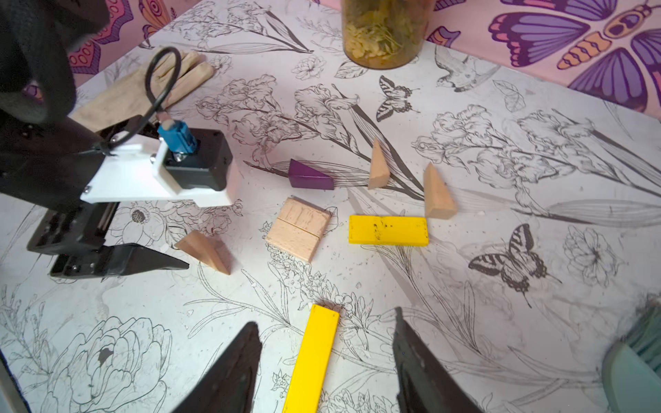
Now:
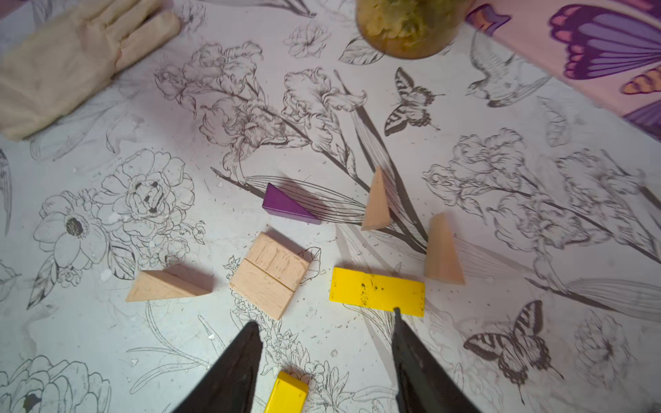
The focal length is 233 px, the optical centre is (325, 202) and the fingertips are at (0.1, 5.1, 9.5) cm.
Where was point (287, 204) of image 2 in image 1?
[308, 171]
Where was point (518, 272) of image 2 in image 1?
[503, 204]
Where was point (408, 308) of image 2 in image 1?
[415, 240]
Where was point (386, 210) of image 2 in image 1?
[386, 172]
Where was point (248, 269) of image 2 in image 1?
[280, 225]
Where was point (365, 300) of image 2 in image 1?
[379, 236]
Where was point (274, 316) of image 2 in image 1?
[305, 259]
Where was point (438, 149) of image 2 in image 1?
[421, 125]
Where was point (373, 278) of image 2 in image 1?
[382, 219]
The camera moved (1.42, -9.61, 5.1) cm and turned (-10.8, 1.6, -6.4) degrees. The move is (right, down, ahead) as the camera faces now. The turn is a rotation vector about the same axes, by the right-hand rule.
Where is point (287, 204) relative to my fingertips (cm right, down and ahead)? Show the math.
Same point in image 1: (308, 171)
Lens distortion: small
Without the rotation = (308, 171) rotated by (10.8, -1.6, 6.4) degrees = (307, 122)
Disparity in y = 122 − 204 = -82 px
Pixels from centre = 122 − 202 = -80 px
Depth = (focal length × move down − pixels from centre × move ahead) ÷ disparity = (233 × (-9.61) − (-80) × 5.1) ÷ (-82) = (-2239.13 − (-408)) ÷ (-82) = -1831.13 ÷ (-82) = 22.3 cm
Right of the camera = (x − centre x) × depth ÷ focal length = (287 − 325) × 22.3 ÷ 233 = -3.6 cm
Down from the camera = (y − centre y) × depth ÷ focal length = (204 − 202) × 22.3 ÷ 233 = 0.2 cm
From the fingertips = (right, down, depth) − fingertips = (-3.6, 0.2, 22.3) − (0.1, 5.1, 9.5) = (-3.7, -4.9, 12.8) cm
Between the fingers? no
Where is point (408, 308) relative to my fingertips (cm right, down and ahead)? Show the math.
Same point in image 1: (415, 240)
Lens distortion: small
Without the rotation = (415, 240) rotated by (10.8, -1.6, 6.4) degrees = (404, 205)
Disparity in y = 205 − 308 = -103 px
Pixels from centre = 205 − 202 = 3 px
Depth = (focal length × move down − pixels from centre × move ahead) ÷ disparity = (233 × (-9.61) − 3 × 5.1) ÷ (-103) = (-2239.13 − 15.3) ÷ (-103) = -2254.43 ÷ (-103) = 21.9 cm
Right of the camera ≈ 7.8 cm
Down from the camera ≈ 9.3 cm
From the fingertips = (right, down, depth) − fingertips = (7.8, 9.3, 21.9) − (0.1, 5.1, 9.5) = (7.7, 4.2, 12.4) cm
Between the fingers? no
